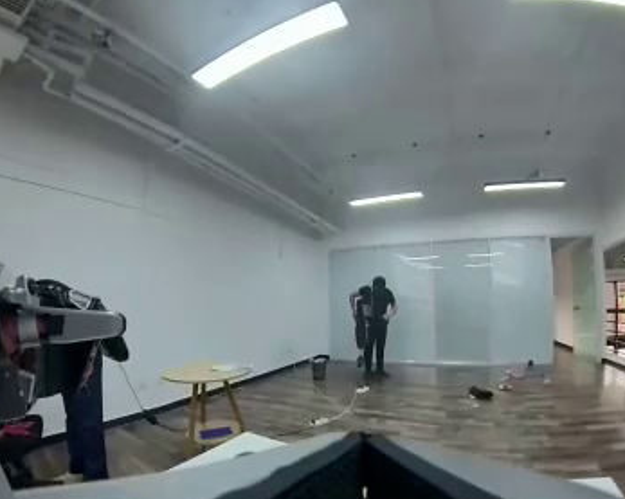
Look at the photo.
Question: how far is the spot at (x=424, y=78) from the spot at (x=407, y=262) in real life
Measure in metres. Digits only.
Answer: 2.90

Question: Say which is more distant from the camera: the spot at (x=424, y=78) or the spot at (x=319, y=343).
Answer: spot at (x=319, y=343)

Question: How much further from the camera does the spot at (x=181, y=87) appear to be than the spot at (x=152, y=433)? Measure in metres. Digits only.
Answer: 0.65

Question: How far off is the spot at (x=418, y=400) from whoever took this picture? Measure in metres. Digits only.
Answer: 2.45

Question: Work out which of the spot at (x=407, y=262) and the spot at (x=217, y=164) is closer to the camera.
Answer: spot at (x=217, y=164)

Question: Give me the direct distance from the spot at (x=418, y=400) to the spot at (x=181, y=87). Measure in metres. Digits only.
Answer: 3.96

Question: How far is the spot at (x=319, y=343) located from the spot at (x=217, y=164)? Measure in metres. Digits only.
Answer: 3.47

